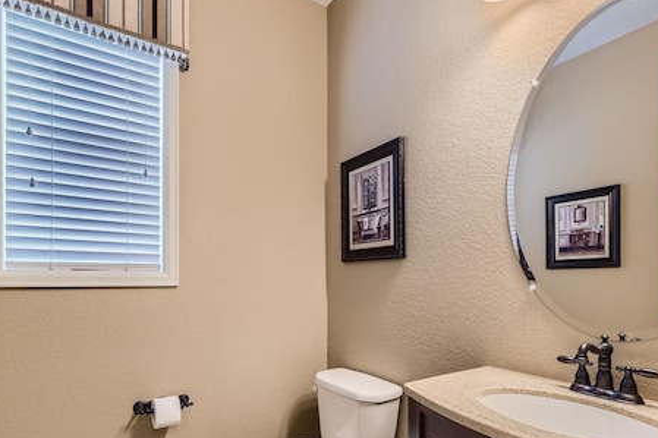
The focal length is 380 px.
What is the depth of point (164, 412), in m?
1.622
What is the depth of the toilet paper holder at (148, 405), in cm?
163.7
